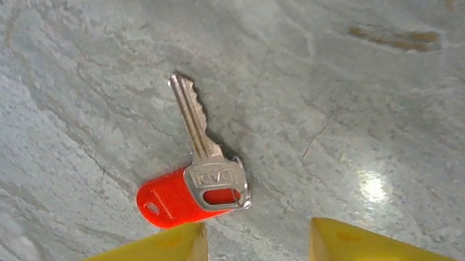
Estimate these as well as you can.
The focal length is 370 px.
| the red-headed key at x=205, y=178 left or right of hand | left |
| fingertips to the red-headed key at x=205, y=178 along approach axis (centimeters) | 4 |
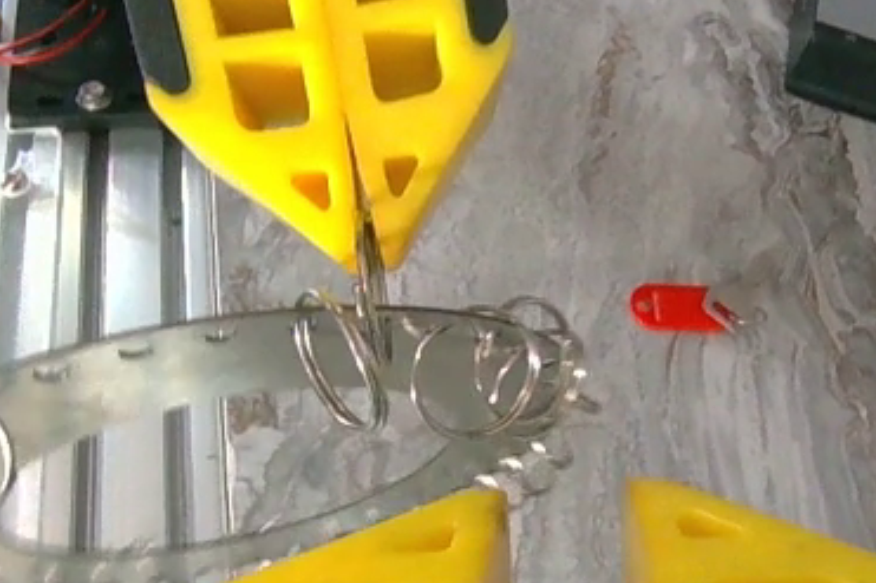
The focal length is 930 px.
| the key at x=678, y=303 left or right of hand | right |
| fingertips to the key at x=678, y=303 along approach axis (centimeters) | 27 |
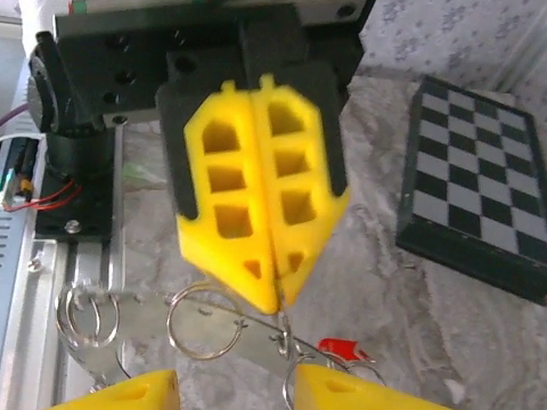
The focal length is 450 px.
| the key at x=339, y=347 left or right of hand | right |
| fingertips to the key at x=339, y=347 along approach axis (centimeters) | 24 |
